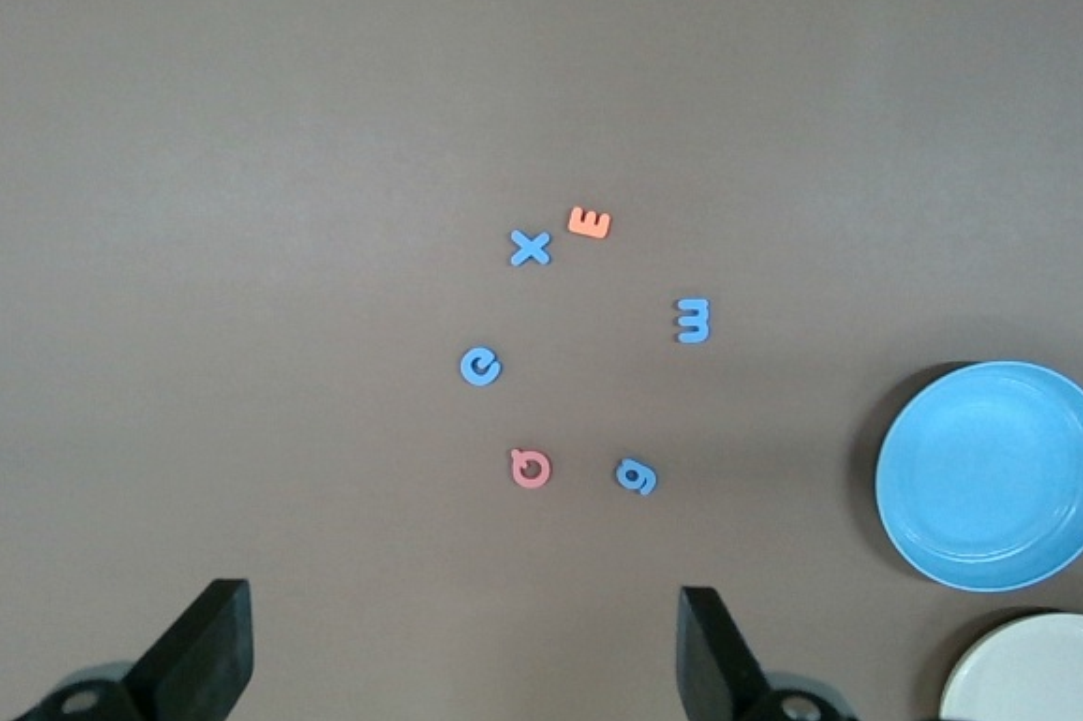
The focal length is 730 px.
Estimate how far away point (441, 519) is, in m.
0.640
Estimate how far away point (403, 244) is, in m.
0.615
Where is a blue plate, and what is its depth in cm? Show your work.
Location: (988, 474)
Edges: (989, 362), (989, 592)
Apparent size = 592 - 362 = 230 px
True size ≈ 19.7 cm
Depth = focal length × true size / apparent size = 730 × 19.7 / 230 = 62.5 cm
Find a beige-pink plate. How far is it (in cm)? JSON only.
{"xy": [1031, 697], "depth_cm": 63.9}
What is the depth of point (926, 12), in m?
0.584
